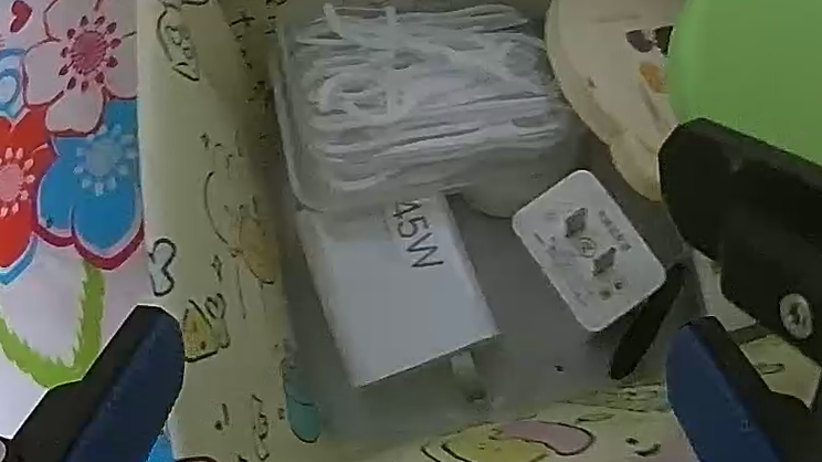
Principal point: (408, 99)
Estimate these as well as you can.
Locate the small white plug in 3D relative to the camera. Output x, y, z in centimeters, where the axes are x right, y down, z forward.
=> 4.4, 3.2, 17.5
